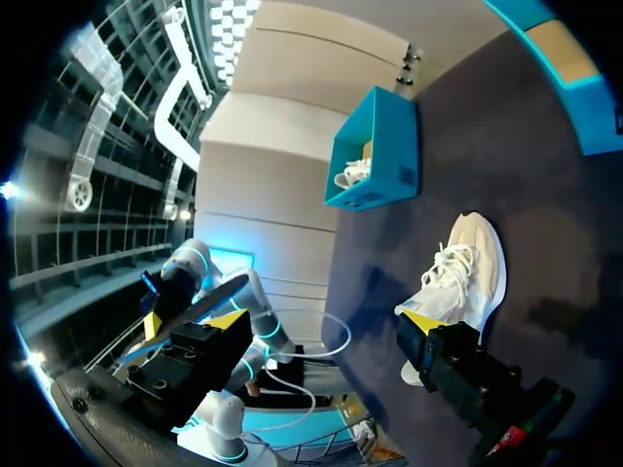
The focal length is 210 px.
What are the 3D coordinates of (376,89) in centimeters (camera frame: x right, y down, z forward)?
(13.7, -40.2, 43.2)

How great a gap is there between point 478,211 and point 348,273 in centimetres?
57.8

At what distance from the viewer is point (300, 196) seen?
1880mm

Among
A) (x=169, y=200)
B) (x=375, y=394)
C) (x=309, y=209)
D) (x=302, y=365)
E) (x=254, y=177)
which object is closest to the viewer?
(x=375, y=394)

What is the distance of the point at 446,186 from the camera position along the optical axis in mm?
372

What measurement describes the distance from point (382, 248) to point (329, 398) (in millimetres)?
2945

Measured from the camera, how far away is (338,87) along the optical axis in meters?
1.700

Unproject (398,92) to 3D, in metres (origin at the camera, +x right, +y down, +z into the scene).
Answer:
(0.842, -1.682, 1.801)

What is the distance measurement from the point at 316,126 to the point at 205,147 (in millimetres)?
1056

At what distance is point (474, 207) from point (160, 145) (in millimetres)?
6513

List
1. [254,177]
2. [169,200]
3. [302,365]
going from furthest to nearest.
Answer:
[169,200], [254,177], [302,365]

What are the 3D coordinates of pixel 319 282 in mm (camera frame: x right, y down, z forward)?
(-58, 470, 2203)

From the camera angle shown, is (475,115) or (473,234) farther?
(475,115)

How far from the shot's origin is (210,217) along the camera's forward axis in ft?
5.864

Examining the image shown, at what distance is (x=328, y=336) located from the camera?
89.6 cm

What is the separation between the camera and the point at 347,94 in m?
1.779

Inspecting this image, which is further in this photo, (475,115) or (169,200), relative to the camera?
(169,200)

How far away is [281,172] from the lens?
172.1 cm

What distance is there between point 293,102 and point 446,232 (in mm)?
2081

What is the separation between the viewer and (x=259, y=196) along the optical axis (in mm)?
1802

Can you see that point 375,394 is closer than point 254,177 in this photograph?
Yes

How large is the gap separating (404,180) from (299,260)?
5.710 feet

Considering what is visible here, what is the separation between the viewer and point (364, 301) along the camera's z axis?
25.45 inches
